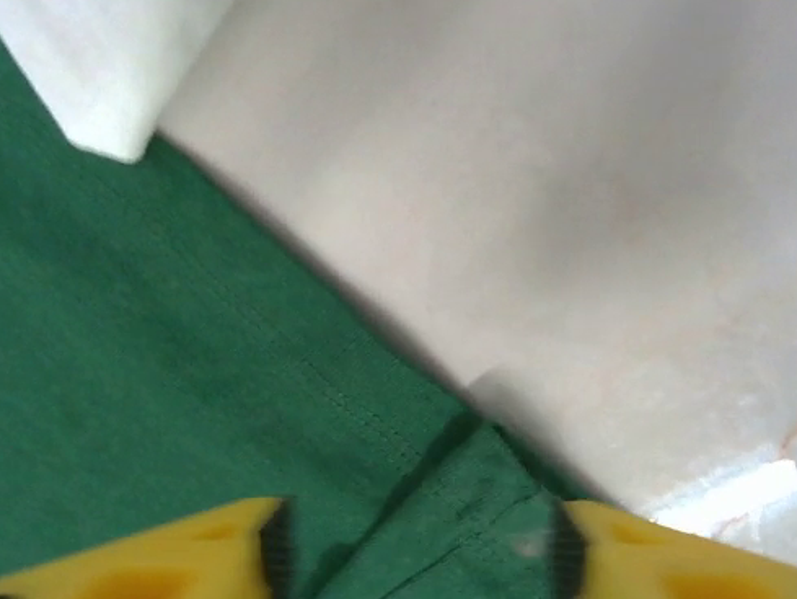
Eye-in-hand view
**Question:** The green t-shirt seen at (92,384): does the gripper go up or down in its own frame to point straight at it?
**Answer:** down

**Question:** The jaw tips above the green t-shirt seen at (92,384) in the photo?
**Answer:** no

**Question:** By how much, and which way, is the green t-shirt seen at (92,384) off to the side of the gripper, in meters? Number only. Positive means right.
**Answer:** -0.086

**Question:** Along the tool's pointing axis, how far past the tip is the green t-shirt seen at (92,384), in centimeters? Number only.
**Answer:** 6.9

